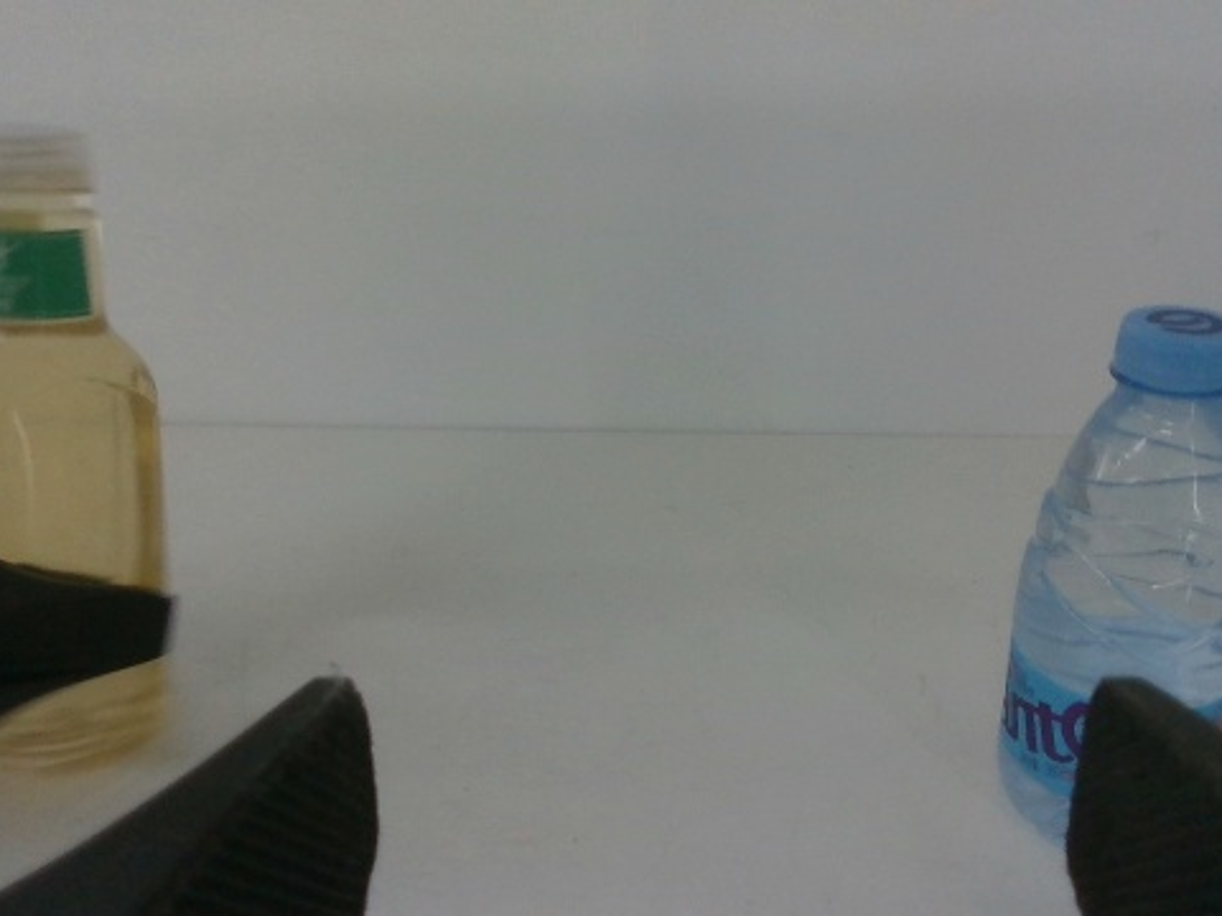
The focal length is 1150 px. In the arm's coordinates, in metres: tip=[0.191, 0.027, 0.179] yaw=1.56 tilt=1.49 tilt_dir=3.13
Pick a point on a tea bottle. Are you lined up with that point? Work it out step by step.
Tea bottle: pixel (42, 484)
Spot straight below the gripper: below the picture
Error right in the picture ≈ -0.193 m
Error up in the picture ≈ 0.214 m
Picture right, in the arm's axes = (cos(yaw), sin(yaw)) = (cos(1.56), sin(1.56)) = (0.011, 1.000)
Picture up, in the arm's axes = (-sin(yaw), cos(yaw)) = (-1.000, 0.011)
Move = error right × picture right + error up × picture up = -0.193 × (0.011, 1.000) + 0.214 × (-1.000, 0.011) = (-0.216, -0.191) m
New position = tip + move = (0.191, 0.027) + (-0.216, -0.191) = (-0.025, -0.164) m
Length of the move = √((-0.216)² + (-0.191)²) = 0.288 m
Lined up (within 0.02 m)? 0.288 ≥ 0.02, so no
